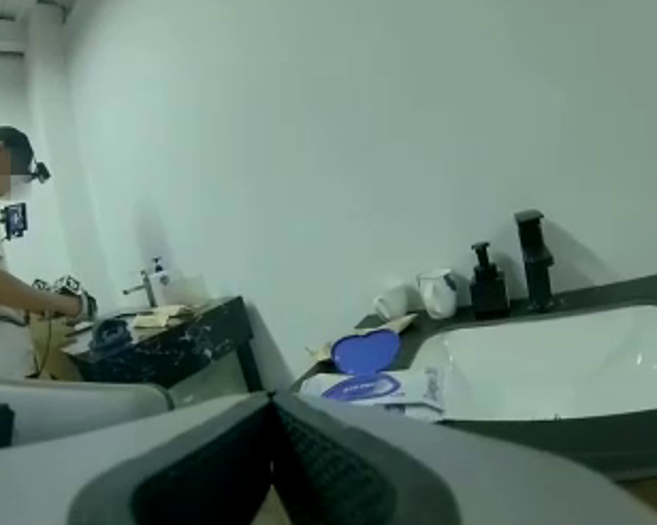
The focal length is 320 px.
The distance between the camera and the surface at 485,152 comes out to 24.2 in.
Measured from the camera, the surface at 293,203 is 33.6 in away.
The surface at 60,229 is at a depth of 52.1 in.
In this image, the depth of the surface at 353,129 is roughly 28.8 in.
